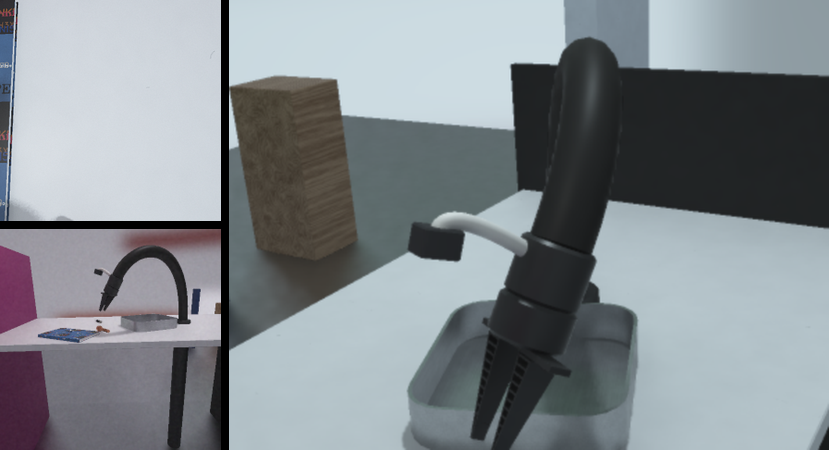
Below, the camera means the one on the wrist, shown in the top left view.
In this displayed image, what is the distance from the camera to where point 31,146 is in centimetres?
28.1

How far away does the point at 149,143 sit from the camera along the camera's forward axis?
286mm

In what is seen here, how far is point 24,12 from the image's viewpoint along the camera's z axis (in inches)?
12.65

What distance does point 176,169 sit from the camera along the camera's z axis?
28.1cm

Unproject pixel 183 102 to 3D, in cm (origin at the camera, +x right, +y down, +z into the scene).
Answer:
(5.7, -0.6, 29.9)

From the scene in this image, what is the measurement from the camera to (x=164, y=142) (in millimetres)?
287

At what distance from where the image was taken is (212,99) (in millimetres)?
301

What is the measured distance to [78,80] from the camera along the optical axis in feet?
0.989

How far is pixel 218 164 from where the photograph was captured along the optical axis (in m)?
0.284

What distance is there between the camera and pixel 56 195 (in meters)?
0.270
